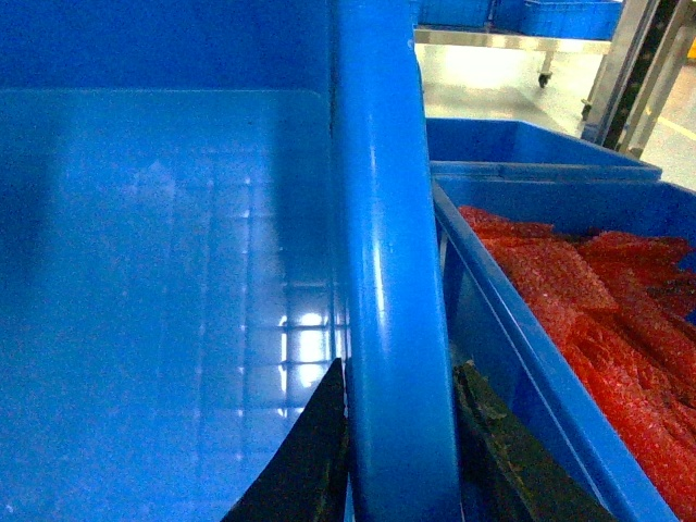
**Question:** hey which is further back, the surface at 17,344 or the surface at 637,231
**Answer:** Between the surface at 17,344 and the surface at 637,231, the object deeper in the scene is the surface at 637,231.

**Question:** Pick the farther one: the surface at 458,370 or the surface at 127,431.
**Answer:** Between the surface at 458,370 and the surface at 127,431, the more distant from the lens is the surface at 127,431.

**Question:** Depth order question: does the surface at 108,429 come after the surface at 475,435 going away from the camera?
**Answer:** Yes

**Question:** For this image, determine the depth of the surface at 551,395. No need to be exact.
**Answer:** The estimated depth of the surface at 551,395 from the camera is 23 centimetres.

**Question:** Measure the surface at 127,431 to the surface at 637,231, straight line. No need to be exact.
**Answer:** Taking depth into account, the surface at 127,431 and the surface at 637,231 are 70 centimetres apart.

